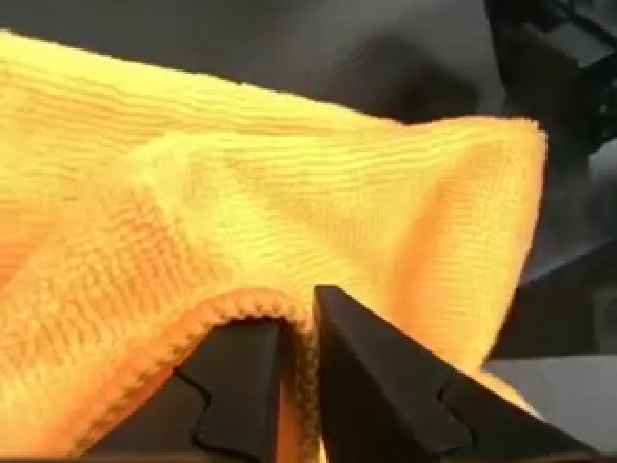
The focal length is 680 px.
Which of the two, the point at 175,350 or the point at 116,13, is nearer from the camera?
the point at 175,350

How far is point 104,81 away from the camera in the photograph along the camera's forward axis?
140 mm

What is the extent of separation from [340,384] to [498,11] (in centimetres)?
19.4

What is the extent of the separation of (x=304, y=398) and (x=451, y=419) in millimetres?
36

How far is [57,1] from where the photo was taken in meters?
0.15

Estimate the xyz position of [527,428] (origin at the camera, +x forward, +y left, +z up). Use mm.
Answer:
(66, -20, -18)

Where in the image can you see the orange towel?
[188, 257]

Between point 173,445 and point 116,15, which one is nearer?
point 173,445

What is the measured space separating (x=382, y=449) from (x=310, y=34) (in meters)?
0.17

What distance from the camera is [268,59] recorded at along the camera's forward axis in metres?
0.20

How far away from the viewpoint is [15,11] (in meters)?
0.14

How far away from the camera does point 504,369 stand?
0.25 metres

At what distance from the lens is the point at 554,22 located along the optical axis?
232 millimetres

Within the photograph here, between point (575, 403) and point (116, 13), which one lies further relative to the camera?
point (575, 403)

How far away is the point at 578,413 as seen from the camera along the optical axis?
0.28 m

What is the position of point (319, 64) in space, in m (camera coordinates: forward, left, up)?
(0.216, -0.003, 0.053)

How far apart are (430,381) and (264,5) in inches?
6.18

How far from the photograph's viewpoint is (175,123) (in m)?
0.15
